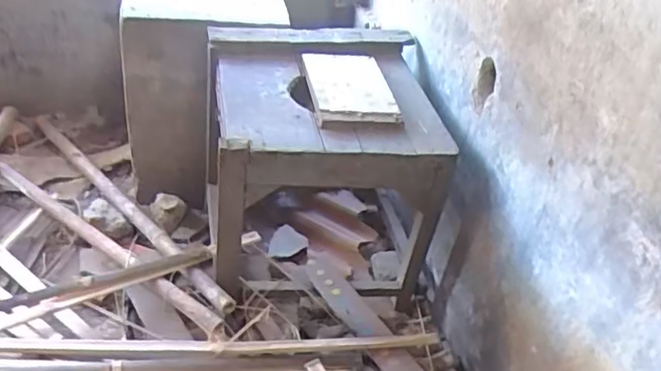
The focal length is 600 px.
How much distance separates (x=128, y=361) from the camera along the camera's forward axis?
3.347 feet

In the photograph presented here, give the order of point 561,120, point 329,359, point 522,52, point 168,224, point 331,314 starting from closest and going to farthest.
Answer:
point 561,120
point 522,52
point 329,359
point 331,314
point 168,224

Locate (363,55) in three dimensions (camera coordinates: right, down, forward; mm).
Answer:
(70, -271, 1256)

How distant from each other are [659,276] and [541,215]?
237mm

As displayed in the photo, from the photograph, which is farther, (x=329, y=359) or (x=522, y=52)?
(x=329, y=359)

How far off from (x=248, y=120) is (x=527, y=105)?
47.8 cm

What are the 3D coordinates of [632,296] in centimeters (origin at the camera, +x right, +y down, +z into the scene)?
(37.3, 13.7, 74.3)

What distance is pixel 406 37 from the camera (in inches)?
53.47

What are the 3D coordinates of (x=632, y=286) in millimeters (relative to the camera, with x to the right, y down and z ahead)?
(371, 124, 741)

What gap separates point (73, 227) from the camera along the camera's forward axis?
4.211ft

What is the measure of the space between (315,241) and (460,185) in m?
0.41

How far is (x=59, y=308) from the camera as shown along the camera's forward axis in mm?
1101

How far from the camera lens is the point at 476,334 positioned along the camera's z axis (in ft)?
3.77

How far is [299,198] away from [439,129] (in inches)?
18.68

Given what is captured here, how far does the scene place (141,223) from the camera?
1.32 meters

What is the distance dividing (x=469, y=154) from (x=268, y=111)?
38.6 centimetres

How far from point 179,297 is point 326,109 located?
46.2cm

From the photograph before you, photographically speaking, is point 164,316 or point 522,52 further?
point 164,316

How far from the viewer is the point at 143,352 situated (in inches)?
40.72

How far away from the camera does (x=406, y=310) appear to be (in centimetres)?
131.0

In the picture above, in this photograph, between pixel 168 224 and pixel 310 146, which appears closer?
pixel 310 146

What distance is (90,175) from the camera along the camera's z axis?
1477mm

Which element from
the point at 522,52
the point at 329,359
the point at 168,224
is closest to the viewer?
the point at 522,52
